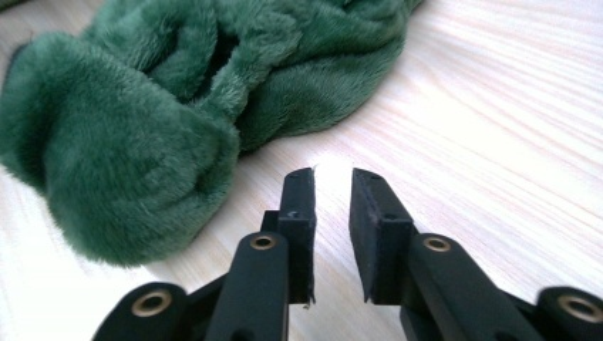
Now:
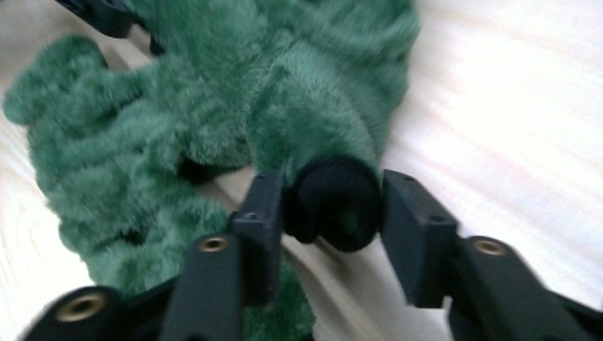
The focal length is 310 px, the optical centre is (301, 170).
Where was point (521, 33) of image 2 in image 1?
[553, 45]
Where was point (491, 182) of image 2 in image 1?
[539, 173]
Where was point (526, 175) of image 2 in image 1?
[572, 168]
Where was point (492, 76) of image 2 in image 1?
[530, 81]
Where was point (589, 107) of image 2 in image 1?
out of view
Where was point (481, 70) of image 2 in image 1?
[519, 76]
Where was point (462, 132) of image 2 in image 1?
[507, 129]
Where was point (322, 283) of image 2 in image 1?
hidden
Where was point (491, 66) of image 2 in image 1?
[528, 72]
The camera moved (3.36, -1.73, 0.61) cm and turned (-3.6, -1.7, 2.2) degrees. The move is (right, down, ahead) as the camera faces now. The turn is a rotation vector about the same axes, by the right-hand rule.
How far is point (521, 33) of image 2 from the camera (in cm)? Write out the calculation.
In image 1: (553, 45)
Lens distortion: small
With the camera's turn undone = (553, 45) rotated by (3.6, 1.7, -2.2) degrees = (571, 8)
Shift in x = 571 - 521 = 50 px
Pixels from centre = 571 - 301 = 270 px
Depth = (focal length × move right - pixels from centre × move ahead) / shift = (310 × 3.36 - 270 × 0.61) / 50 = (1041.6 - 164.7) / 50 = 876.9 / 50 = 17.5 cm
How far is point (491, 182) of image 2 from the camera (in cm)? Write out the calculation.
In image 1: (539, 173)
Lens distortion: small
With the camera's turn undone = (539, 173) rotated by (3.6, 1.7, -2.2) degrees = (554, 144)
Shift in x = 554 - 491 = 63 px
Pixels from centre = 554 - 301 = 253 px
Depth = (focal length × move right - pixels from centre × move ahead) / shift = (310 × 3.36 - 253 × 0.61) / 63 = (1041.6 - 154.33) / 63 = 887.27 / 63 = 14.1 cm
